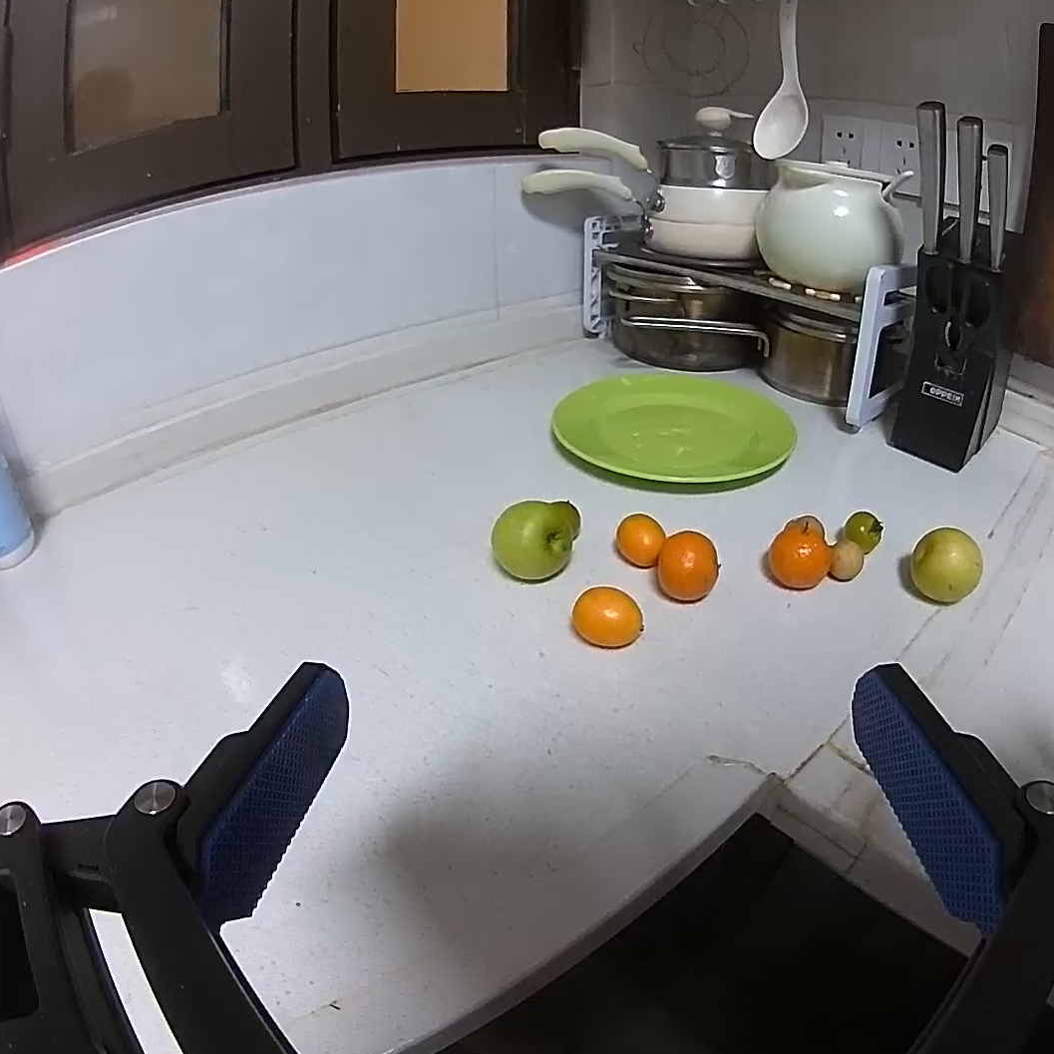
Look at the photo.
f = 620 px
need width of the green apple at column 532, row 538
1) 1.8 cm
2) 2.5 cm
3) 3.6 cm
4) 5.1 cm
4
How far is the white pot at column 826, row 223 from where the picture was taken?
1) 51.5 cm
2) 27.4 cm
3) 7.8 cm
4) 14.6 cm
1
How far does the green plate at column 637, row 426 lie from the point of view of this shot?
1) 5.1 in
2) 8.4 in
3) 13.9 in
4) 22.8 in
4
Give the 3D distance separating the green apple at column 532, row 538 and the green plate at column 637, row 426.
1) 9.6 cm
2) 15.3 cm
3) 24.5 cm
3
